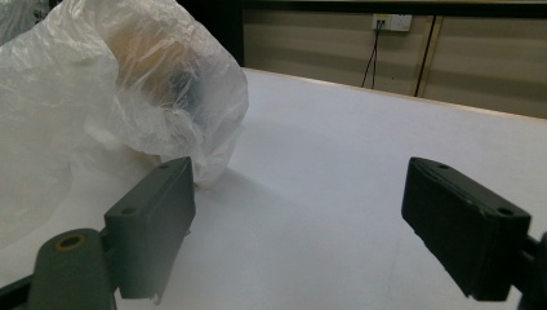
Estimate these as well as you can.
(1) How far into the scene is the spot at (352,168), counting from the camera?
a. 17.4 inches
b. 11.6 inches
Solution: b
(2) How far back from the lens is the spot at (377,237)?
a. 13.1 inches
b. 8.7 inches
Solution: b
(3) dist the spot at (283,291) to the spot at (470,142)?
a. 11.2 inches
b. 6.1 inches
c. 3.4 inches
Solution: a
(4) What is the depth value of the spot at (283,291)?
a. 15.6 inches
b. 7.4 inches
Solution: b
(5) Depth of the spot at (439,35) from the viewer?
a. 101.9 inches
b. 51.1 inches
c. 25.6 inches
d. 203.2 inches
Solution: b
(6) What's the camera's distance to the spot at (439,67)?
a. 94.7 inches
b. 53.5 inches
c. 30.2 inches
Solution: b
